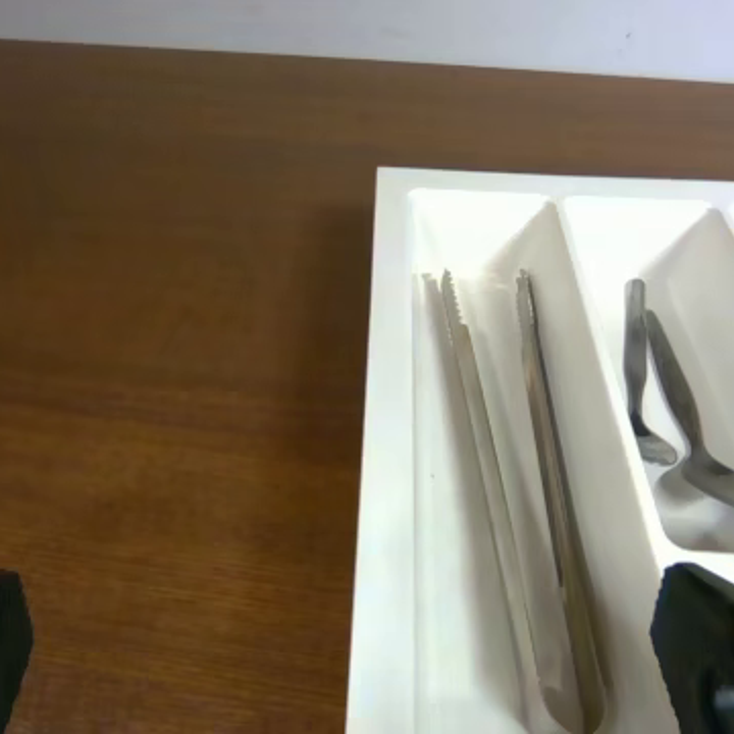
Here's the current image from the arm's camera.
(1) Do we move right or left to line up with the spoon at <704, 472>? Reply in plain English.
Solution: To bring the tool in line with the spoon at <704, 472>, nudge it right.
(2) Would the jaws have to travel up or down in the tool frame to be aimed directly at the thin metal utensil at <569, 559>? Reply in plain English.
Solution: To aim directly at the thin metal utensil at <569, 559>, the end effector must shift, in its own frame, down.
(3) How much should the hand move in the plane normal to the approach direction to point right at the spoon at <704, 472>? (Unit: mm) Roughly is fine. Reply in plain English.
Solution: To center the spoon at <704, 472> on the tool axis, the gripper moves 148 mm to the right and 85 mm down.
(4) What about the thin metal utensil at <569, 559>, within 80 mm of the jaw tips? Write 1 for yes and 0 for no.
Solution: 0
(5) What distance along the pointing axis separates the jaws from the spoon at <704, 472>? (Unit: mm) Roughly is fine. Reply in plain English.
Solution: The forward offset of the spoon at <704, 472> from the gripper's fingertips along the gripper's pointing direction is 154 mm.
